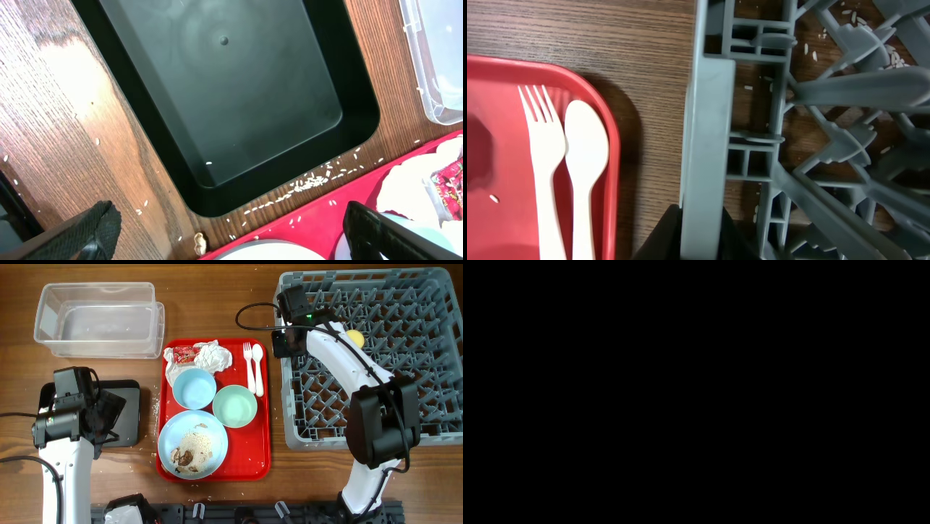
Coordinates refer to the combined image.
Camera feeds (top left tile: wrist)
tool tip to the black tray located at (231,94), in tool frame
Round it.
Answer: Right 0 cm / up 0 cm / forward 15 cm
